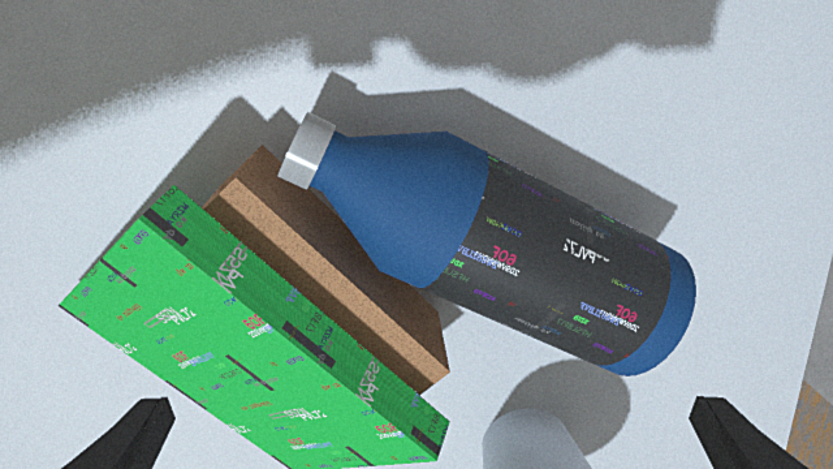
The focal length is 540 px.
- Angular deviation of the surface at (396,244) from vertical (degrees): 55
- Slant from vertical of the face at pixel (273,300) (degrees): 32
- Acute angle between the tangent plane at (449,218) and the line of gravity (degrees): 74
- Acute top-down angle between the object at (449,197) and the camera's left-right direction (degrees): 28
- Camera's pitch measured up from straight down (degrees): 23
